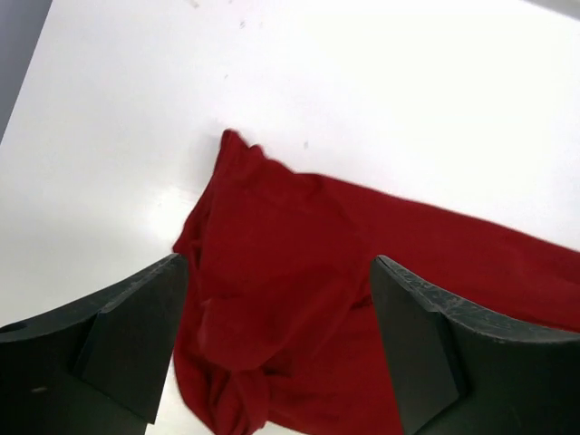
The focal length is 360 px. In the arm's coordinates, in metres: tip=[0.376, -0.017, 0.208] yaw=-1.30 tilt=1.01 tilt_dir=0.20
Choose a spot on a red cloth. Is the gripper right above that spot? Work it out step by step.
Red cloth: at (252, 235)
Where the gripper would land: (265, 263)
Offset right in the picture ~ -0.012 m
Offset up in the picture ~ 0.026 m
Picture right, in the arm's axes = (cos(yaw), sin(yaw)) = (cos(-1.30), sin(-1.30)) = (0.267, -0.964)
Picture up, in the arm's axes = (-sin(yaw), cos(yaw)) = (0.964, 0.267)
Move = offset right * picture right + offset up * picture up = -0.012 * (0.267, -0.964) + 0.026 * (0.964, 0.267) = (0.022, 0.019) m
Goal = tip + move = (0.376, -0.017) + (0.022, 0.019) = (0.398, 0.002) m
Distance to move = sqrt(0.022**2 + 0.019**2) = 0.029 m
Lined up (within 0.02 m)? 0.029 >= 0.02, so no
